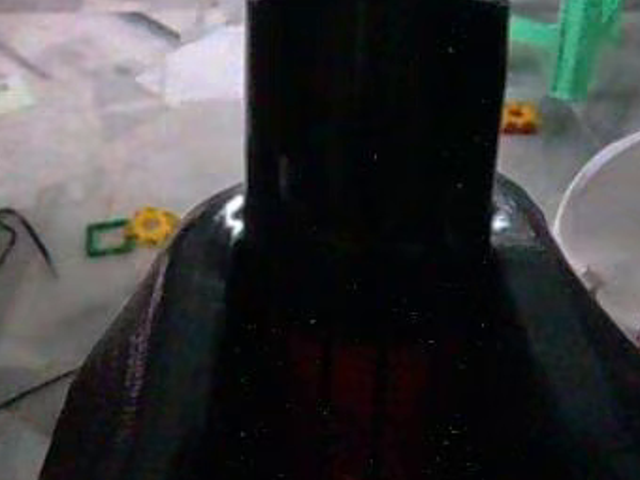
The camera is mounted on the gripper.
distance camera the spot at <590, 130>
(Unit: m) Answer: 1.319 m.
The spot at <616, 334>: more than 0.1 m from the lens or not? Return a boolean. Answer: False
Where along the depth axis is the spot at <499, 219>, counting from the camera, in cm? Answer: 8.0 cm.
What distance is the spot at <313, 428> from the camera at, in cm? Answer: 8.0 cm.
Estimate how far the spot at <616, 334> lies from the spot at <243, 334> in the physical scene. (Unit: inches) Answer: 1.3 in.
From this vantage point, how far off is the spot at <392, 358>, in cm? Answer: 7.4 cm.
